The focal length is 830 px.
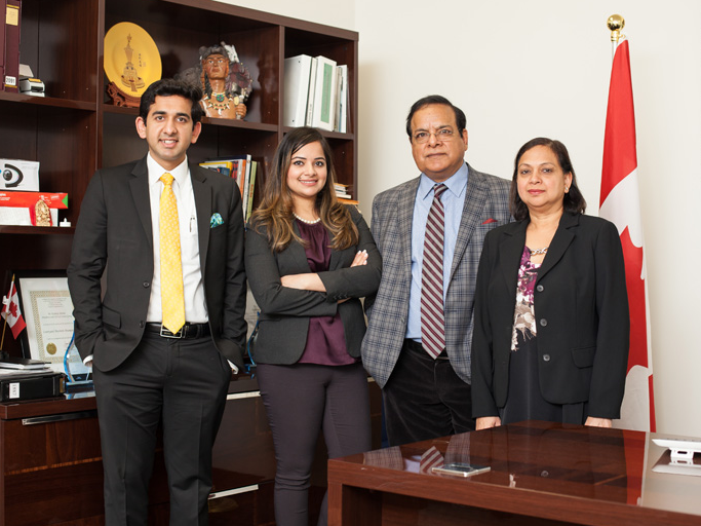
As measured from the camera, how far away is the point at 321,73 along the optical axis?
12.1ft

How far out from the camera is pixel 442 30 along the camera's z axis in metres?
4.07

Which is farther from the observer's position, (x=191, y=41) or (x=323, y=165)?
(x=191, y=41)

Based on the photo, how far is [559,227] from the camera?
2.39 metres

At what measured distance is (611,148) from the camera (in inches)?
126

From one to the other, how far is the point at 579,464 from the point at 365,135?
3.11 metres

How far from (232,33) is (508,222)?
1.69 metres

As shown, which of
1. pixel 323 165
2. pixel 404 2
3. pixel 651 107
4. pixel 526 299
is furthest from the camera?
pixel 404 2

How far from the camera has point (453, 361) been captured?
8.52 feet

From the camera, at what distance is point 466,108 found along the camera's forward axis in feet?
13.0

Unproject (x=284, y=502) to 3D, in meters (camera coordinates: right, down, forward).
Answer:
(-0.21, 0.75, 2.60)

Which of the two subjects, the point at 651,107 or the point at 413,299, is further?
the point at 651,107

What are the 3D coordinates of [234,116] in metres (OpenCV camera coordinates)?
(-0.49, -0.62, 3.51)

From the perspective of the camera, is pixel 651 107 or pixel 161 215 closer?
pixel 161 215

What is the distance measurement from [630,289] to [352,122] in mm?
1478

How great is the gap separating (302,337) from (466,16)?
2100 mm

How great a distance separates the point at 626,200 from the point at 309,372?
4.66 ft

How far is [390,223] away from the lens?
2851mm

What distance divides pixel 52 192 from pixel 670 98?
243 centimetres

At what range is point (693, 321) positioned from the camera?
3260mm

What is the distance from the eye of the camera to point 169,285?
2.62 m

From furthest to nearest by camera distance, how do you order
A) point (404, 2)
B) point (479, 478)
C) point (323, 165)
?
1. point (404, 2)
2. point (323, 165)
3. point (479, 478)

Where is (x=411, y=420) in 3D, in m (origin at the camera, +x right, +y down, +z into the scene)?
(0.20, 0.51, 2.70)
